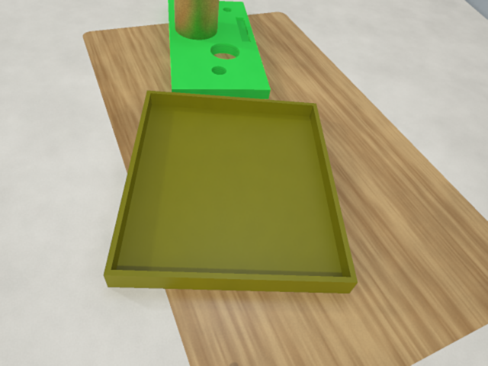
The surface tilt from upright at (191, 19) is 0 degrees.
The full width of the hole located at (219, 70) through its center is 0.014 m.
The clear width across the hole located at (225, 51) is 0.030 m.
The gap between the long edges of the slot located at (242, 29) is 0.009 m.
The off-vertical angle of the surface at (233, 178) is 90 degrees.
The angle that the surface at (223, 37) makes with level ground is 0 degrees.
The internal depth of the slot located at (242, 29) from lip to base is 0.003 m.
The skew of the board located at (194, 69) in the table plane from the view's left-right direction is 82 degrees.
